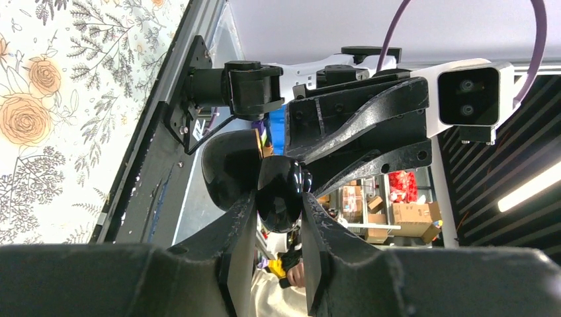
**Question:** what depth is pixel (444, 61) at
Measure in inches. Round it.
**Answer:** 31 in.

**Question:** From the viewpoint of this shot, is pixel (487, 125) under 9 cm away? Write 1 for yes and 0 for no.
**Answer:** 0

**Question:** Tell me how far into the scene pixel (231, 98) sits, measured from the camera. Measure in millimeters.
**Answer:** 450 mm.

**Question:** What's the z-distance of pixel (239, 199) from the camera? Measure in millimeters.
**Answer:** 129 mm.

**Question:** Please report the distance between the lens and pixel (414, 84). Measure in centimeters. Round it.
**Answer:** 19 cm.

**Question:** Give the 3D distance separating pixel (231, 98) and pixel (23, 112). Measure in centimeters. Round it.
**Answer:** 27 cm.

